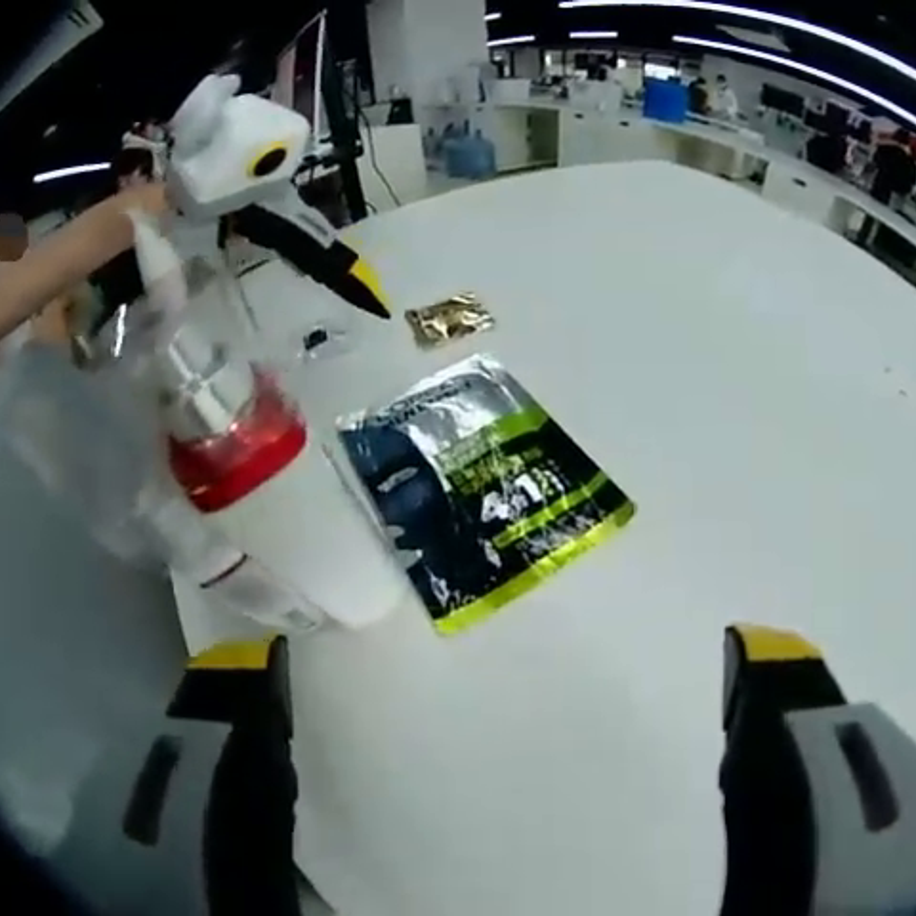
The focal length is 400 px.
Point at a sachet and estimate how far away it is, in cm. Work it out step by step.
Position in the image: (474, 487)
Endpoints: (388, 533), (565, 435)
Apparent span = sqrt((565 - 388)**2 + (533 - 435)**2) = 202 px
Physical span ~ 11.3 cm
Distance from the camera = focal length * physical span / apparent span = 400 * 11.3 / 202 = 22.4 cm
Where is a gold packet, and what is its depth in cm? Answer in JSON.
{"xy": [445, 315], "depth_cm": 31.9}
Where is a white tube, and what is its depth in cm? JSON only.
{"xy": [331, 563], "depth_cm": 12.0}
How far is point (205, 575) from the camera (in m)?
0.102
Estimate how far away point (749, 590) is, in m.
0.171
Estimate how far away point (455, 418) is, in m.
0.245
